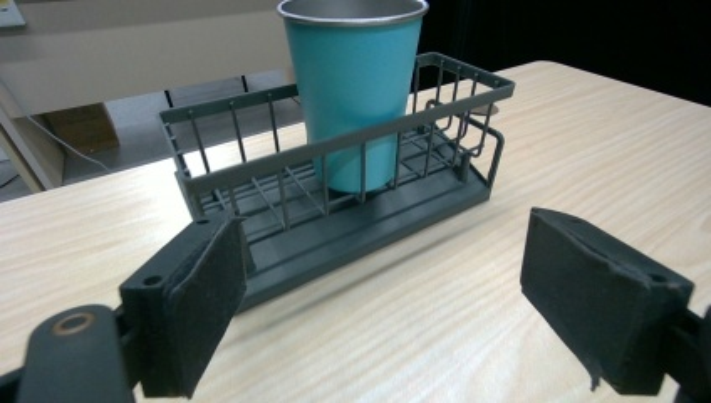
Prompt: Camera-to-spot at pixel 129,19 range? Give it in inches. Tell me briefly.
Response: Estimated at 47.3 inches.

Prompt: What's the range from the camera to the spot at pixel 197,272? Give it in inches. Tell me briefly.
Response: The spot at pixel 197,272 sits about 2.9 inches away.

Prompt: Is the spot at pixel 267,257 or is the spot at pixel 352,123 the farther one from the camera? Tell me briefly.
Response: the spot at pixel 267,257

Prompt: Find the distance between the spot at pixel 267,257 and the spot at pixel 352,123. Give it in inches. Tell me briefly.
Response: It comes to 4.2 inches.

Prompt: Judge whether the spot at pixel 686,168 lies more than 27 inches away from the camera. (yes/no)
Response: no

